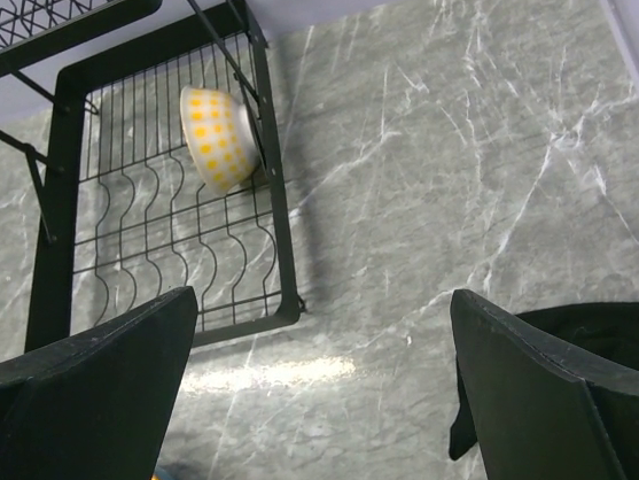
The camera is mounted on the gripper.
**For this image, is the surface at x=403, y=131 less than 1m away from the camera?
[A] Yes
[B] No**
A

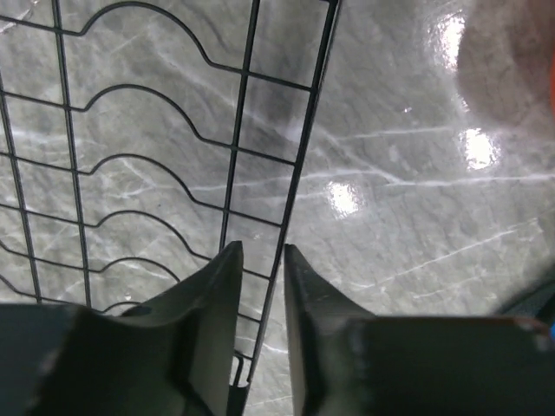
**For this image, is the surface at x=212, y=34 less than 0.11m away from the camera?
[A] No
[B] Yes**
A

